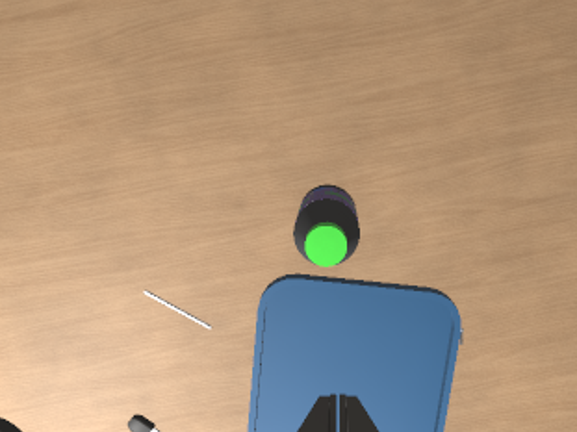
Query: Which one is closer to the lens, the bottle located at (327, 227) or the point at (12, 234), in this image? Answer in a sentence.
Result: The bottle located at (327, 227) sits closer.
Query: What's the distance to the tray located at (359, 356) from the camera position in inches? A rough figure will do. Answer in a sentence.
Result: The camera is 23 in from the tray located at (359, 356).
Query: So how far away from us is the plug located at (143, 429) in this picture in inches? A rough figure will do. Answer in a sentence.
Result: I'd say 24 in.
Query: Along the viewing direction, how far away is the point at (128, 279) in inches? A rough figure will do. Tell me briefly.
Result: Around 23 in.
Query: depth of the point at (333, 178)
In inches, please. A rough figure will do. Tell me briefly.
Result: Roughly 22 in from the viewpoint.
Query: Please report the distance between the lens and the point at (520, 110). In inches, please. A rough figure will do. Answer in a sentence.
Result: Its depth is about 21 in.
